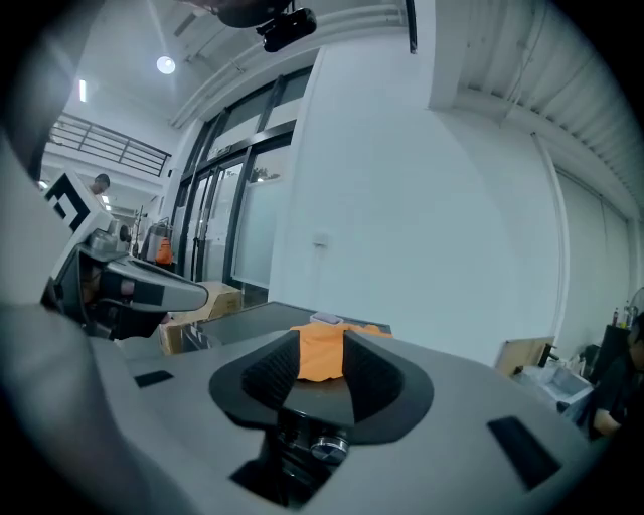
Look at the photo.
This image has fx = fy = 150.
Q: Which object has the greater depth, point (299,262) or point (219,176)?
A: point (219,176)
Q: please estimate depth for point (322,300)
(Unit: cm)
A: 99.0
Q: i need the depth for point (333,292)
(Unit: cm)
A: 96.7
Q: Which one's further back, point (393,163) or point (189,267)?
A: point (189,267)
